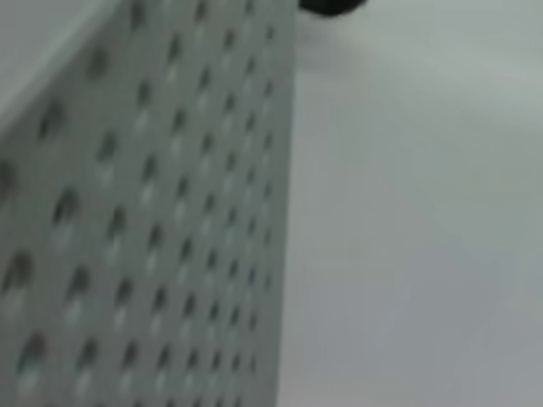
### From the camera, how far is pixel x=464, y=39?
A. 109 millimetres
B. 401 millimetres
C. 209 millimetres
B

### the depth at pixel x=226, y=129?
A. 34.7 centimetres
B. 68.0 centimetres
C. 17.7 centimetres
C

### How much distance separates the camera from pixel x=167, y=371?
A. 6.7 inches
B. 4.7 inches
A

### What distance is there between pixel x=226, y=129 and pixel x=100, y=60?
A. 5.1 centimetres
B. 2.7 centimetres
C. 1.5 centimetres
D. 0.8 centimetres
A

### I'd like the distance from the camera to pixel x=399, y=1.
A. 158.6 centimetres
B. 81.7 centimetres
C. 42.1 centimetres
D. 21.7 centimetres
C

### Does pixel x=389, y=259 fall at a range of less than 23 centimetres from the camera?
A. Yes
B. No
B

